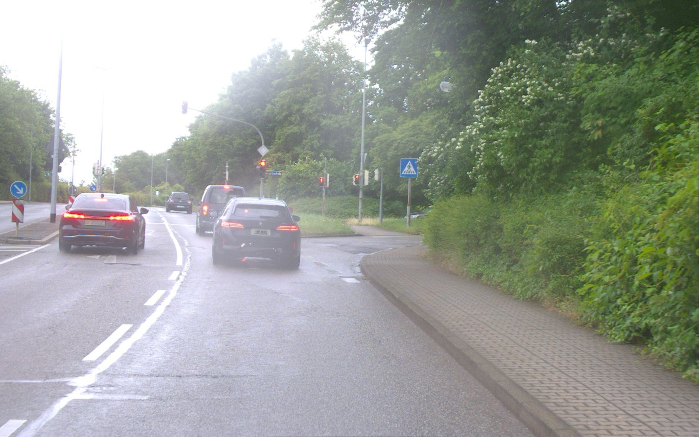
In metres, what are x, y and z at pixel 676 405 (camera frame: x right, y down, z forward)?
(2.33, 1.34, 8.80)

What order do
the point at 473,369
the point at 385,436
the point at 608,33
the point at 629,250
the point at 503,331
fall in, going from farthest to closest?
the point at 608,33 → the point at 503,331 → the point at 629,250 → the point at 473,369 → the point at 385,436

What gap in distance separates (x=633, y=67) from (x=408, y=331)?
8651 mm

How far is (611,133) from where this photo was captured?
809 inches

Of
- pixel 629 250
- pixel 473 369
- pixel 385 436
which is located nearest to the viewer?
pixel 385 436

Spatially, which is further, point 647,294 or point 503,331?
point 503,331

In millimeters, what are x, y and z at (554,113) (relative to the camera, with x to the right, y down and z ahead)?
(3567, -1718, 21470)

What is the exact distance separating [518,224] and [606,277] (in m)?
6.41

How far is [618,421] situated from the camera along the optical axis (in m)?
8.08

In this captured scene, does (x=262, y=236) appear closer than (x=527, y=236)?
No

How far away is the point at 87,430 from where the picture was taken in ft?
26.5

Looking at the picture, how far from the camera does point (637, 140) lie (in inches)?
739

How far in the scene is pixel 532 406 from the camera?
28.5 feet

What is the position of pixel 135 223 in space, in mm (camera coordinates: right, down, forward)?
(-4865, 218, 28722)

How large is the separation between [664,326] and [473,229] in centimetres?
1324

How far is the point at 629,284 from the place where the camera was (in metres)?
12.3

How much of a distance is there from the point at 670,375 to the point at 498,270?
1159cm

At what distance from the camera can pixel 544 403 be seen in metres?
8.64

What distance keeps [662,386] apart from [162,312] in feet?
27.1

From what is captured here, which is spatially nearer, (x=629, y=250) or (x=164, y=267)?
(x=629, y=250)

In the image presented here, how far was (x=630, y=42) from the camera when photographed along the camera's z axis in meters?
22.5

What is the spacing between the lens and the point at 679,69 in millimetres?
19563

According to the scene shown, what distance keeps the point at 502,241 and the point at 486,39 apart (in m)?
5.84
